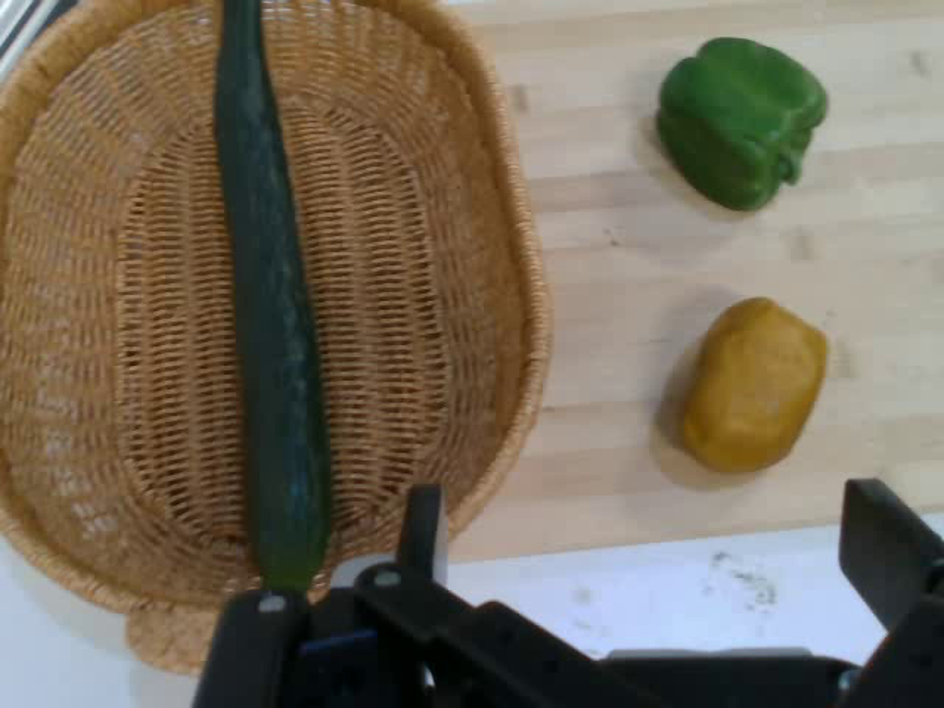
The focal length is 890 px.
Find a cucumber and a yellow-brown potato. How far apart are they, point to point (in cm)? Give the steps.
Cucumber: at (276, 335), depth ≈ 42.7 cm
Yellow-brown potato: at (761, 360), depth ≈ 41.6 cm
Gap across the image ≈ 22.8 cm
Depth gap = 42.7 - 41.6 = 1.1 cm
Total distance = √(gap across the image² + depth gap²) = √(22.8² + 1.1²) = 22.8 cm
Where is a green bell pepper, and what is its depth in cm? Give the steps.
Position in the image: (742, 109)
Edges: (663, 84), (803, 154)
Size in pixels = √((803 - 663)² + (154 - 84)²) = 157 px
Actual size ≈ 8.4 cm
Depth = focal length × actual size / size in pixels = 890 × 8.4 / 157 = 47.6 cm
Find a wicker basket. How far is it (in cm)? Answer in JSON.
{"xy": [123, 494], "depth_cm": 43.4}
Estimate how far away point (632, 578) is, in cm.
42.8
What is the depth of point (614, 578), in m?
0.428
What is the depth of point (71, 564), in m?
0.384
